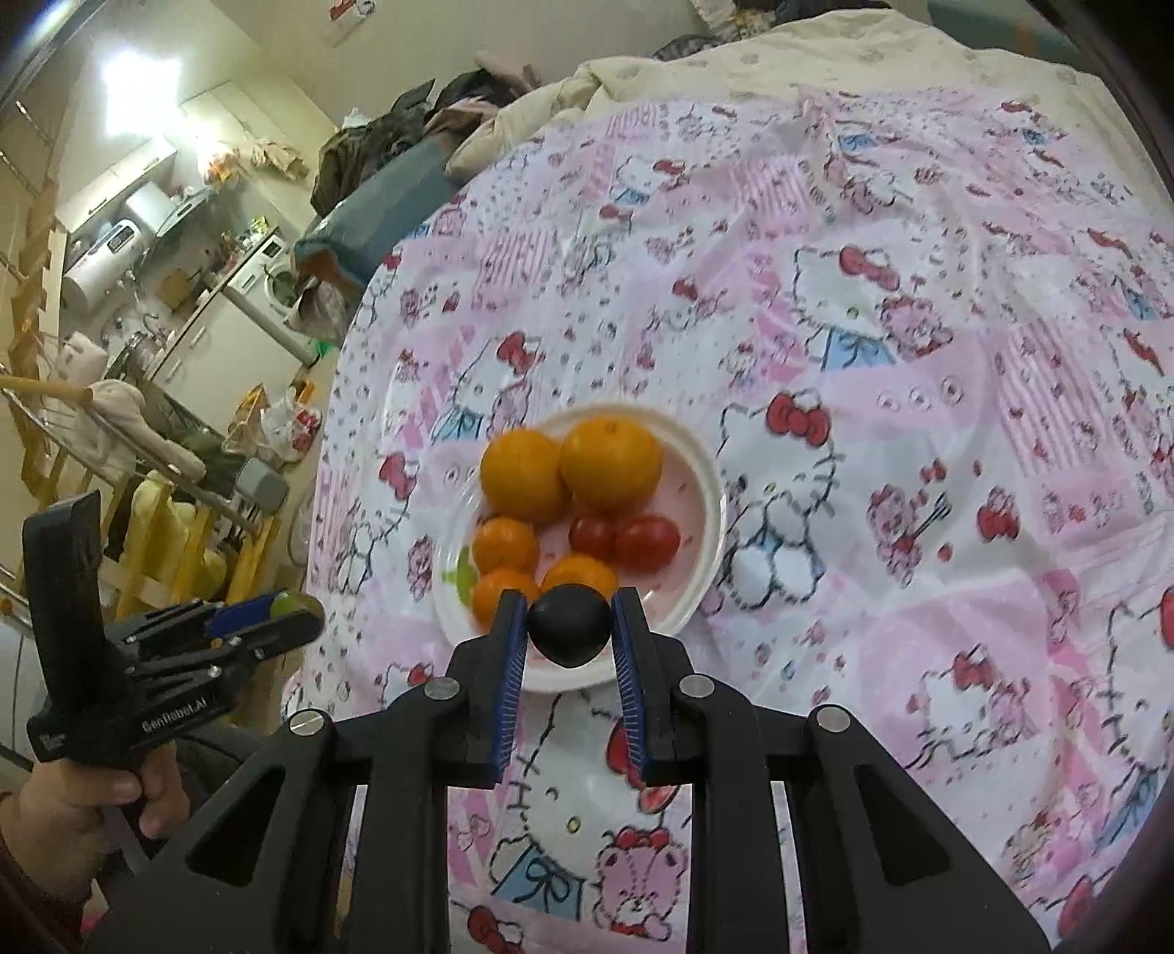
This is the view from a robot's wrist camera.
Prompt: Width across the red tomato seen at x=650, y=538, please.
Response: About 37mm.

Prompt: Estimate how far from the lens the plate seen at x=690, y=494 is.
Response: 263mm.

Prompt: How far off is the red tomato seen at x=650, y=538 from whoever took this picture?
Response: Roughly 246mm.

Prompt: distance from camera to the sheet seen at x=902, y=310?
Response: Estimated at 231mm.

